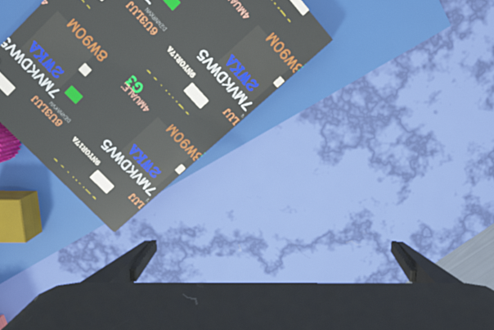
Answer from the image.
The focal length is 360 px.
Q: hand lined up w/ the spot at (301, 162) to within 1 centimeter?
A: no
Q: Robot hand: nearer to the book or to the block at pixel (14, 216)?
A: the book
Q: How far is the spot at (301, 162) beyond where the jaws currently end, along the gripper axis? I need it in centimetres. A rough figure will do.
A: 11 centimeters
Q: how should the end effector move to reach the spot at (477, 92), relative to itself
I need it in centimetres. A rough figure will do.
A: right by 14 centimeters, then up by 6 centimeters, then forward by 11 centimeters
